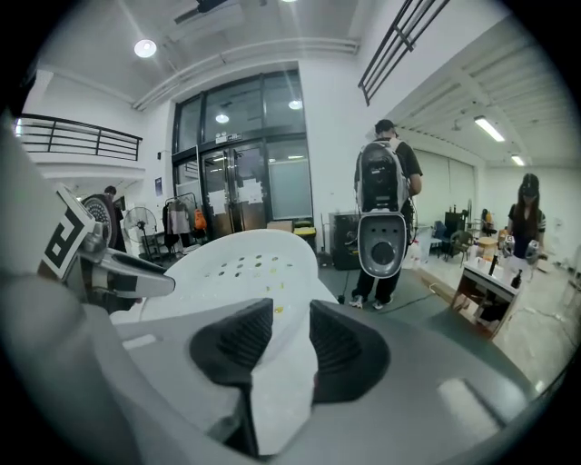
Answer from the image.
* **the spot at (341, 281) camera depth:** 1.74m
* **depth at the spot at (282, 153):** 2.69m
* **the spot at (318, 178) camera range:** 2.50m
* **more distant of the spot at (239, 185) / the spot at (340, 220):** the spot at (239, 185)
* **the spot at (230, 158) depth from viewpoint:** 2.70m
* **the spot at (342, 189) z-depth:** 2.50m
